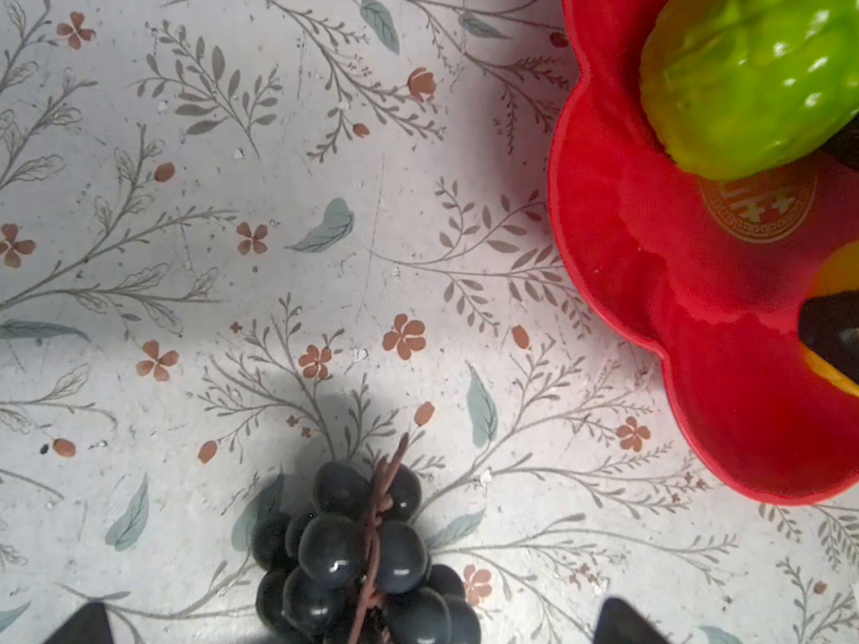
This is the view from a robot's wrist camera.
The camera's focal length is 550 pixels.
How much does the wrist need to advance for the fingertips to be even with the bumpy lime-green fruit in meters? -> About 0.123 m
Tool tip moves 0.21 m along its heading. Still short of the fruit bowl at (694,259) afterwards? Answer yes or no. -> No
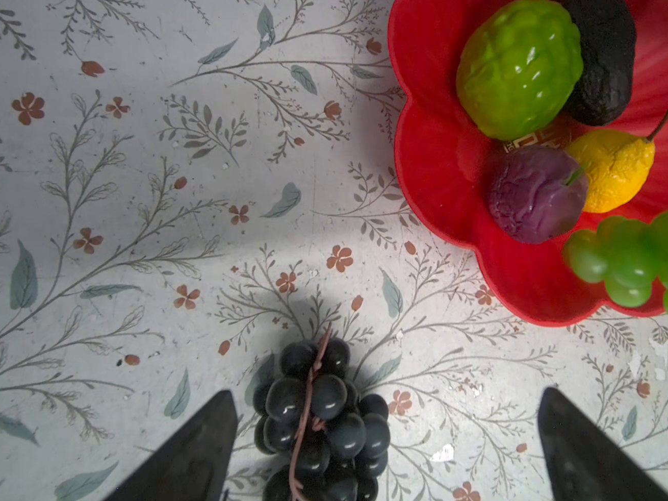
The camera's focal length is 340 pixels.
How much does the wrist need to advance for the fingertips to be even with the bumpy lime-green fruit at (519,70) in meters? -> About 0.138 m
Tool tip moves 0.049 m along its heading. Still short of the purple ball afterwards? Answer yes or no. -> Yes
